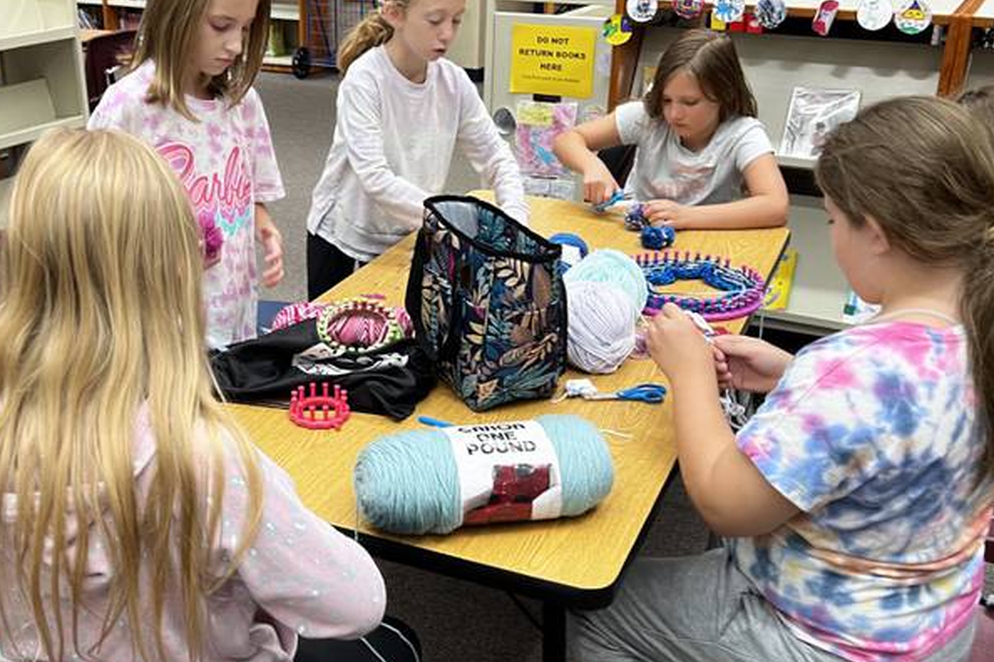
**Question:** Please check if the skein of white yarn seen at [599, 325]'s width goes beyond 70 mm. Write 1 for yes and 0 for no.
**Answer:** 1

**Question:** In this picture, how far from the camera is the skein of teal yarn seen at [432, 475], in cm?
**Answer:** 142 cm.

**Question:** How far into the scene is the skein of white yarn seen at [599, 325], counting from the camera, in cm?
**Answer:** 177 cm.

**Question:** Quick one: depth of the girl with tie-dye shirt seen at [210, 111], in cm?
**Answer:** 211 cm.

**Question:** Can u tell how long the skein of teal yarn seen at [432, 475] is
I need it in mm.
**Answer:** 268 mm.

